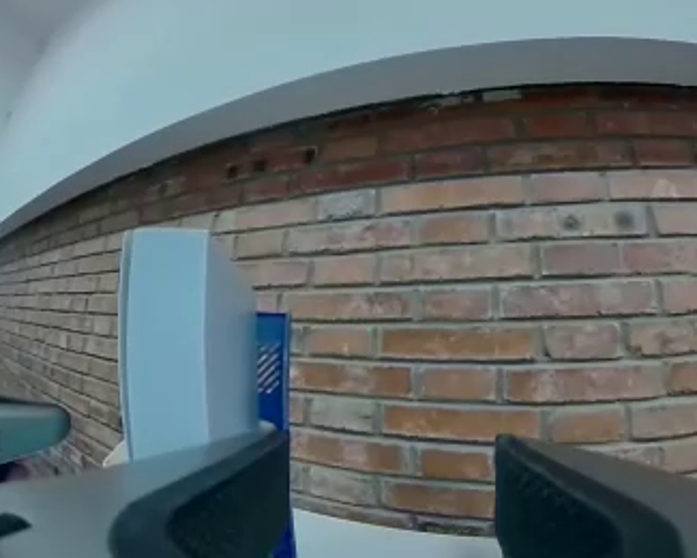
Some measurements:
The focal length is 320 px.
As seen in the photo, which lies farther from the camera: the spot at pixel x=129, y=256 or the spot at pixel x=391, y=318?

the spot at pixel x=391, y=318

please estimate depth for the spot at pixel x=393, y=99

around 513 millimeters

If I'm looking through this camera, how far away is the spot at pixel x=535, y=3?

around 328 millimeters

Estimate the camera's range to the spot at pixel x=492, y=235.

around 451 millimeters

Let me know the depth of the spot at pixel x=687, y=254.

around 325 millimeters

